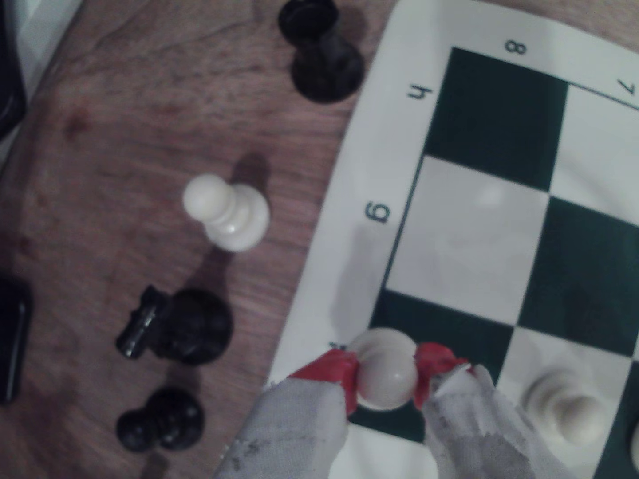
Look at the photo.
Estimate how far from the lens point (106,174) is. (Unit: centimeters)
About 16.8 centimeters.
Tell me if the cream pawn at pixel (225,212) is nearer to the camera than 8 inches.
Yes.
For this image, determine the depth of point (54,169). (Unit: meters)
About 0.173 meters.
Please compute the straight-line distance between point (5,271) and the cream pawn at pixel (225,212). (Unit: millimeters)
About 105 millimeters.
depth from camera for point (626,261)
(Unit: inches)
About 5.3 inches.
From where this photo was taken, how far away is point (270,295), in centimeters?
About 15.0 centimeters.
